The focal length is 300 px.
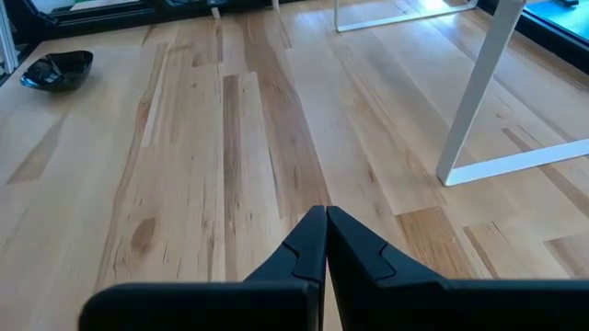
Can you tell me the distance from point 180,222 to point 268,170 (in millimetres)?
87

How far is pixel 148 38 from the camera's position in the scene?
1.618 feet

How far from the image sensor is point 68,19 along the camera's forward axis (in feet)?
1.72

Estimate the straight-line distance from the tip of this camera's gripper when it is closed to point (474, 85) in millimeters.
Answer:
140

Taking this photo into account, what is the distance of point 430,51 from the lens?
397mm

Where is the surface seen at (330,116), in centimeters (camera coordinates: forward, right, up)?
(32.2, 3.3, 5.3)

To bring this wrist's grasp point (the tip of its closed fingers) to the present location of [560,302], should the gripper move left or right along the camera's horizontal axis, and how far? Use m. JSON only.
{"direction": "right", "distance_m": 0.021}

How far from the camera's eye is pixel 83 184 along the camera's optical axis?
0.28 meters

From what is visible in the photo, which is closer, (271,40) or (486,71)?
(486,71)

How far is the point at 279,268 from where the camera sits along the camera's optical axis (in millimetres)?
62

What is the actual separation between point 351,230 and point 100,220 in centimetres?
25.3

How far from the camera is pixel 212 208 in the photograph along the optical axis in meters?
0.25

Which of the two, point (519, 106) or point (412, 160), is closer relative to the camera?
point (412, 160)

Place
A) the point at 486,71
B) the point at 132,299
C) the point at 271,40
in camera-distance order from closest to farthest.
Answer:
the point at 132,299 → the point at 486,71 → the point at 271,40

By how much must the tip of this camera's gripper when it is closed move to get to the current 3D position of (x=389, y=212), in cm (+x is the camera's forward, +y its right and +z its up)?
(12.7, 6.0, -1.9)

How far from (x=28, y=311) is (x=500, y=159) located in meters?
0.38

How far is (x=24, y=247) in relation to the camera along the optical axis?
0.791 feet

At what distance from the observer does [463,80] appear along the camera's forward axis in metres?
0.35

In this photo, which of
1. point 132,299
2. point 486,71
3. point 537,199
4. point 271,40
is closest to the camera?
point 132,299

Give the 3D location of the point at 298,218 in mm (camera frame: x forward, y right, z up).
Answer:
(240, -1, -42)

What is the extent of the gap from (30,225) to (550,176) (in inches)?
17.36

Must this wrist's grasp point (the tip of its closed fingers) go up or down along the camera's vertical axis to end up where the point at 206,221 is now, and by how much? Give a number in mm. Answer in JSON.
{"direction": "down", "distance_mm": 27}

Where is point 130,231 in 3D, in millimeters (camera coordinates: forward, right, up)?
(244, -139, -54)

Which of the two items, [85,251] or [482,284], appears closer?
[482,284]

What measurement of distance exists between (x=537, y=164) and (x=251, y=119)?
27.2 centimetres

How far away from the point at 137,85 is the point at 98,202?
195 millimetres

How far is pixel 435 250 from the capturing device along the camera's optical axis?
21.2 cm
